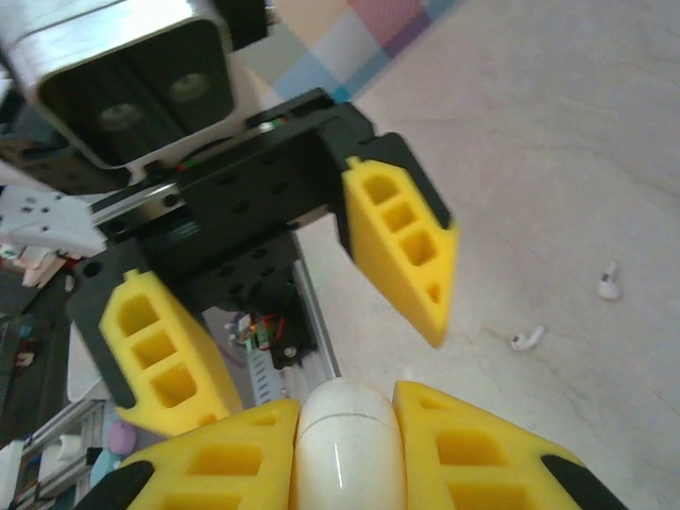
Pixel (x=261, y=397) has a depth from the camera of 21in.
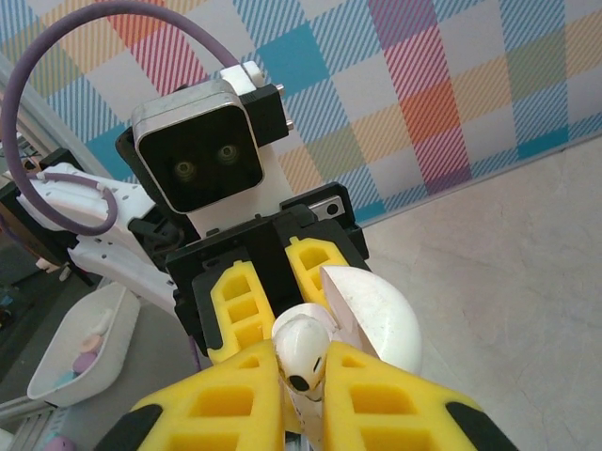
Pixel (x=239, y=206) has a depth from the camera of 7in.
